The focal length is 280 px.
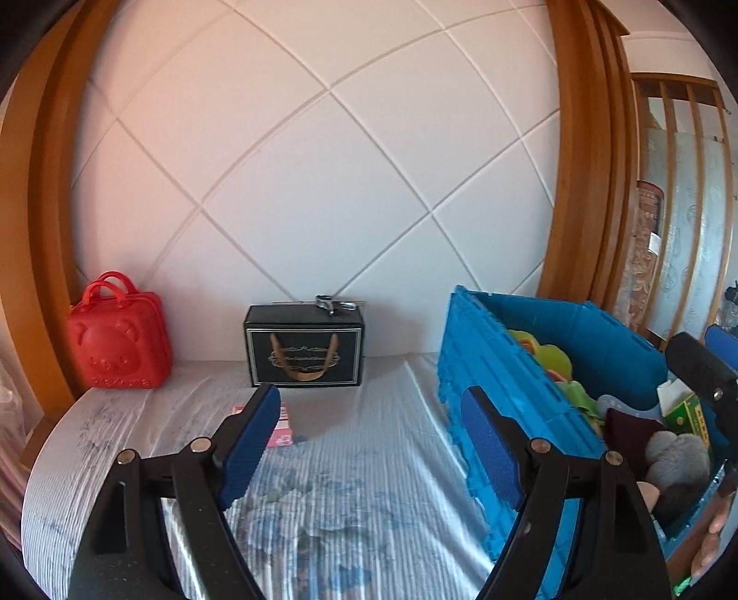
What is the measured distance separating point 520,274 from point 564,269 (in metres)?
0.174

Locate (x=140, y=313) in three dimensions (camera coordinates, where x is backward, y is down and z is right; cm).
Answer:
(-50.1, 0.5, -52.5)

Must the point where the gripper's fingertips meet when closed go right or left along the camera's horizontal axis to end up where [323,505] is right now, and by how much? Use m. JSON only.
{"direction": "left", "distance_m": 0.078}

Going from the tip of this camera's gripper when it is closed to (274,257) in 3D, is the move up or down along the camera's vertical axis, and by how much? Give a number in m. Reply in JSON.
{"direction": "up", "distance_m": 0.171}

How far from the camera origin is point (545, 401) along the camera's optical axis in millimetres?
276

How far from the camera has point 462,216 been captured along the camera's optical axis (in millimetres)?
778

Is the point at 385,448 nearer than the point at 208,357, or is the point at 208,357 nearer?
the point at 385,448

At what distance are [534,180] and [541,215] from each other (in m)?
0.133

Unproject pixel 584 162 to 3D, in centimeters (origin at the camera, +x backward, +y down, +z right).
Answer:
(-66.7, -51.7, 75.2)

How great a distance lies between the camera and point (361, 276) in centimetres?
77.3

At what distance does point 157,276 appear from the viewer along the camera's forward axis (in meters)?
0.606

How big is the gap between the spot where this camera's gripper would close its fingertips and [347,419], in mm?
535

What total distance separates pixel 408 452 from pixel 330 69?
36.32 inches

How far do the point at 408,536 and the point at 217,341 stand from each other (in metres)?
0.683

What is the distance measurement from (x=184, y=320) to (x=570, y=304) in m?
1.067

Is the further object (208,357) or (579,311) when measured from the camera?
(208,357)

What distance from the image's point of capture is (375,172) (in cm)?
66.6

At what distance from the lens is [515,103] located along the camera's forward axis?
0.652m

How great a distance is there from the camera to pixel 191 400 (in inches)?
23.00

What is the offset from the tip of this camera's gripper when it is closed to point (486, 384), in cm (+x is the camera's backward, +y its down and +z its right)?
(-29.6, 8.5, 19.4)

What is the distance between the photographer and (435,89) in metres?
0.594

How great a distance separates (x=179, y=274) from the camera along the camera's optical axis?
0.626 m

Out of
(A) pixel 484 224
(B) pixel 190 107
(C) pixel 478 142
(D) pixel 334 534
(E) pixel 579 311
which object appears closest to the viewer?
(D) pixel 334 534

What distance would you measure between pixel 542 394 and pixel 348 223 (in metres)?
0.591

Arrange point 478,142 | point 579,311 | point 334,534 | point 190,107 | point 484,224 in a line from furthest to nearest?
point 484,224, point 478,142, point 579,311, point 190,107, point 334,534

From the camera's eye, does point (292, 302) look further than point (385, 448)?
Yes

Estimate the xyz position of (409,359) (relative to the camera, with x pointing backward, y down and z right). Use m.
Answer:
(-0.872, 0.151, 0.129)
